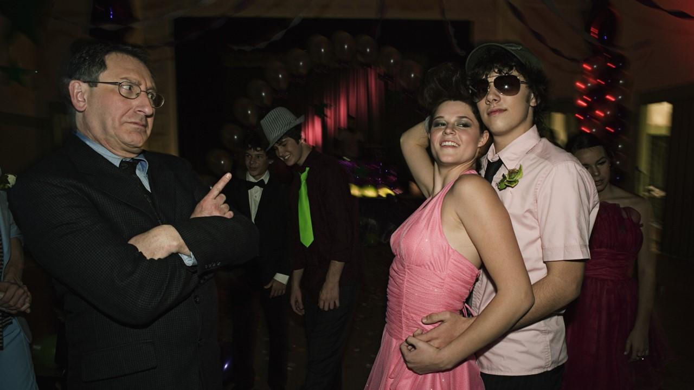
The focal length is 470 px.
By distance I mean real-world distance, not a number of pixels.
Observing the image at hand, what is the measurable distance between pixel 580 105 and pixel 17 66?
25.6ft

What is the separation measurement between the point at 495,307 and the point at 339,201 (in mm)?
1714

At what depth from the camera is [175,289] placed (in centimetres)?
141

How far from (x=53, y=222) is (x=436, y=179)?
124 centimetres

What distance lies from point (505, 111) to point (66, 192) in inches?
56.9

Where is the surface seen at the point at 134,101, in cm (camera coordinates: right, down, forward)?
(-74, -33, 165)

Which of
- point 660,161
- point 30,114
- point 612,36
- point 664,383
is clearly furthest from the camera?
point 660,161

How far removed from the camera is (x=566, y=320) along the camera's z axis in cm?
244

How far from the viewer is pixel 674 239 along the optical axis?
27.2 feet

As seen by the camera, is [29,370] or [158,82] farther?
[158,82]

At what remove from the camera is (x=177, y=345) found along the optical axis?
153 cm

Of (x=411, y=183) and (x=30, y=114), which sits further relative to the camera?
(x=411, y=183)

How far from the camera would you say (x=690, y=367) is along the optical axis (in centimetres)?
376

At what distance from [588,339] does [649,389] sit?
534 mm

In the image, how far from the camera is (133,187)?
1605 mm

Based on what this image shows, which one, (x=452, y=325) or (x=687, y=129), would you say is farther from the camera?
(x=687, y=129)

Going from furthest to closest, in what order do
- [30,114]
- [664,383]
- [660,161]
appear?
[660,161]
[30,114]
[664,383]

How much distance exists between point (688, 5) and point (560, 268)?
25.8ft

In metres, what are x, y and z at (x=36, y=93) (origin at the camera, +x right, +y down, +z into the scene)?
(-4.91, -1.60, 7.45)

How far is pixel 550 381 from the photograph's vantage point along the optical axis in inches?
63.0

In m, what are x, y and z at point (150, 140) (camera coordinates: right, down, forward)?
(-3.28, -0.92, 7.87)

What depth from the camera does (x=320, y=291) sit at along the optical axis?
296 cm

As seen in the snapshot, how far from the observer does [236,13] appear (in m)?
8.09
